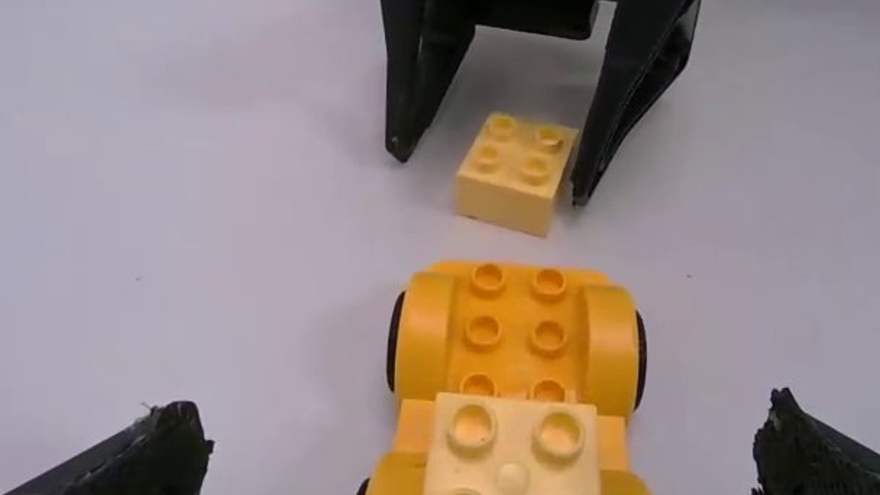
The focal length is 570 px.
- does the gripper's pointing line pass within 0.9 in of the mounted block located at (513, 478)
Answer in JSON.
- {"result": true}
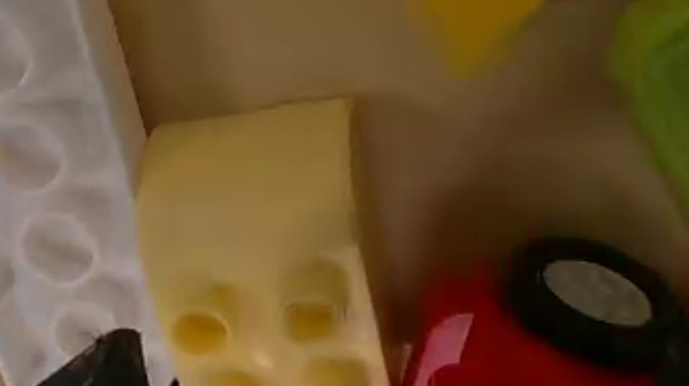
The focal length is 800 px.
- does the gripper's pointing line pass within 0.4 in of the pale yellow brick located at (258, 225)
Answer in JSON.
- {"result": false}
